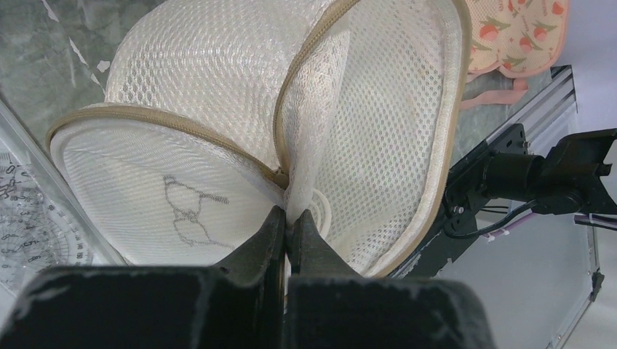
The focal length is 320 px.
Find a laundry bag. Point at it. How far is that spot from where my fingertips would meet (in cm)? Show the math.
Where the fingertips would meet: at (294, 213), depth ~ 14.9 cm
Laundry bag: at (281, 103), depth ~ 13.1 cm
Forward = object depth - fingertip depth = 13.1 - 14.9 = -1.8 cm
Right of the fingertips ~ -0.5 cm
Down from the fingertips ~ -4.8 cm
Total distance = sqrt(forward**2 + right**2 + down**2) = sqrt((-1.8)**2 + (-0.5)**2 + (-4.8)**2) = 5.2 cm
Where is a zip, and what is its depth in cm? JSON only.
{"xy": [159, 118], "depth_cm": 13.5}
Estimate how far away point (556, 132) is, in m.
0.55
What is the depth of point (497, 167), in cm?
41.8
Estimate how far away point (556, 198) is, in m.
0.34
